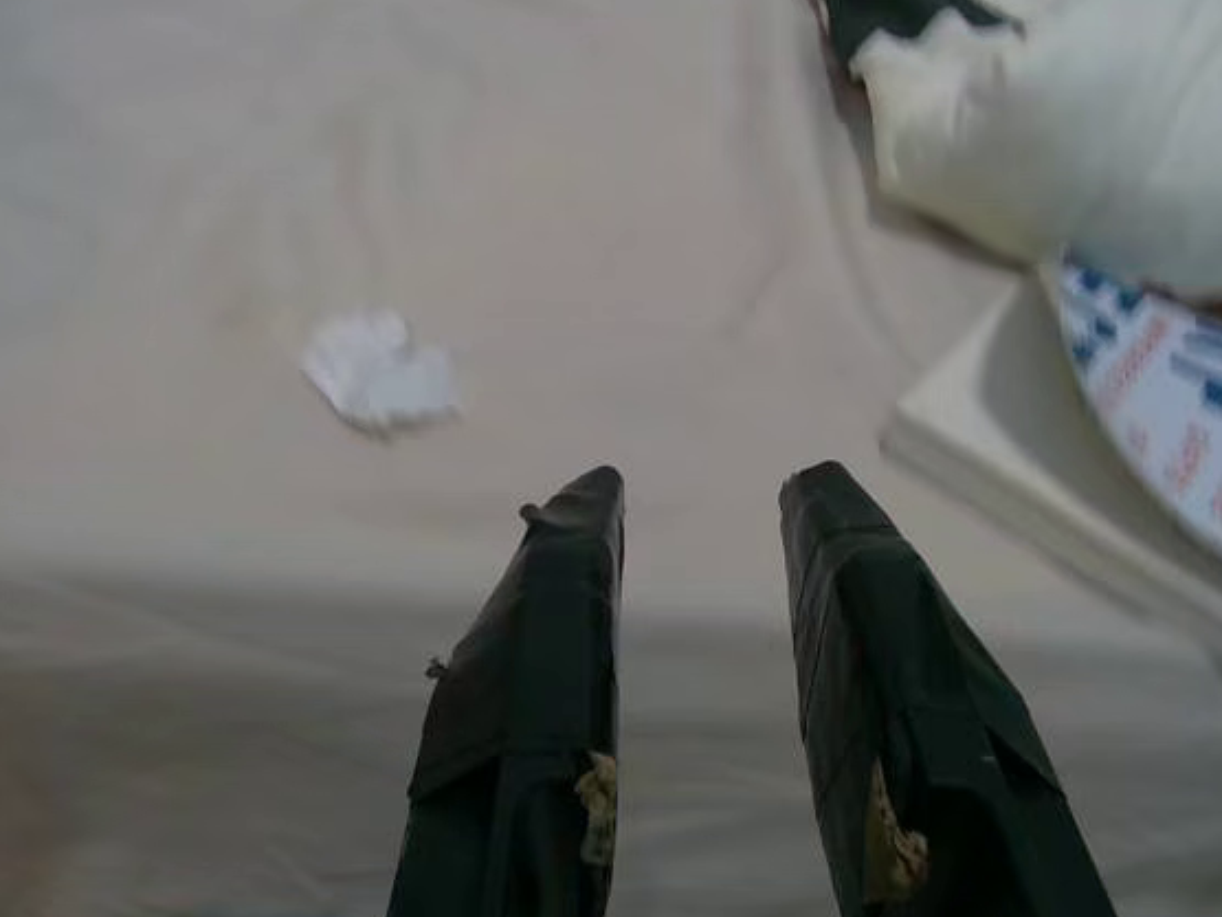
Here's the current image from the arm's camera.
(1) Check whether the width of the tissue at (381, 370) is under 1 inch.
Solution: no
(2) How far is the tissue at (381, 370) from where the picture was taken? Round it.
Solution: approximately 0.35 meters
